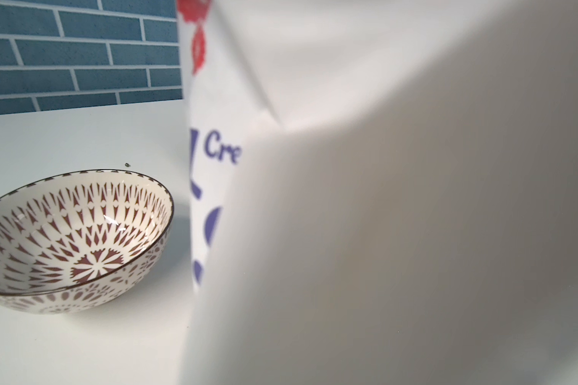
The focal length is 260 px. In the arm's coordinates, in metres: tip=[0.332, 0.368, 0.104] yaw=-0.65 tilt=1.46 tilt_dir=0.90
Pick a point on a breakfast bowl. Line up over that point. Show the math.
Breakfast bowl: at (57, 248)
Spot straight below the gripper: below the picture
Gap right in the picture ≈ -0.169 m
Gap up in the picture ≈ 0.092 m
Picture right, in the arm's axes = (cos(yaw), sin(yaw)) = (cos(-0.65), sin(-0.65)) = (0.796, -0.605)
Picture up, in the arm's axes = (-sin(yaw), cos(yaw)) = (0.605, 0.796)
Move = gap right * picture right + gap up * picture up = -0.169 * (0.796, -0.605) + 0.092 * (0.605, 0.796) = (-0.079, 0.175) m
New position = tip + move = (0.332, 0.368) + (-0.079, 0.175) = (0.253, 0.543) m
Distance to move = sqrt((-0.079)^2 + 0.175^2) = 0.192 m
Lined up before moving (within 0.02 m)? 0.192 >= 0.02, so no
